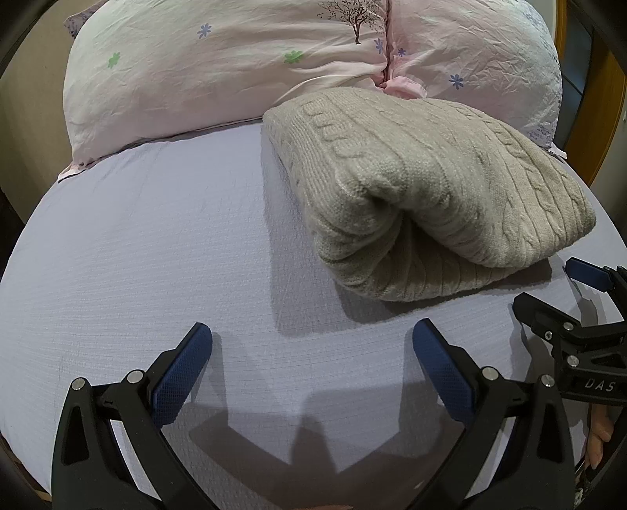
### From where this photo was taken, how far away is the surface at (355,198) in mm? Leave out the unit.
71

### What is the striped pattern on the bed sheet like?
The sheet is plain, not striped.

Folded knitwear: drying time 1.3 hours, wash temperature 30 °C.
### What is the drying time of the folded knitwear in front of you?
The drying time of the folded knitwear is 1.3 hours.

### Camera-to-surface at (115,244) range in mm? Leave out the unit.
146

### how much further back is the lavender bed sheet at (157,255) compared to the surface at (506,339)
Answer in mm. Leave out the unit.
36

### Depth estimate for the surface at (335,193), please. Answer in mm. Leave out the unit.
74

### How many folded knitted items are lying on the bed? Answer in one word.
One

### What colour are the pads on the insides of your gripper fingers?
Dark blue

